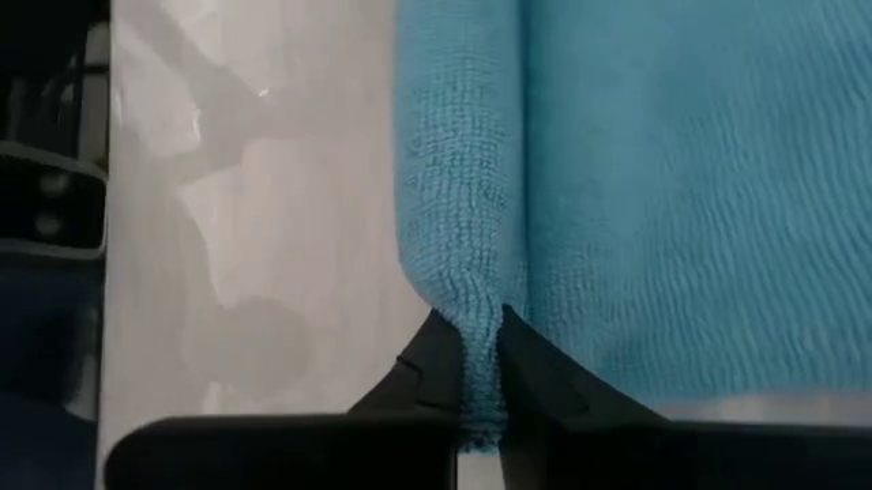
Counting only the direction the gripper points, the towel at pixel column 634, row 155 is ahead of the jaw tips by 32mm.
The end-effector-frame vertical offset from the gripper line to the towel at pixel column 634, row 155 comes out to 36mm up.
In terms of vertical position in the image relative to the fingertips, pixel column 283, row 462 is further down.
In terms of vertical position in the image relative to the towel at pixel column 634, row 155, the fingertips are further down.
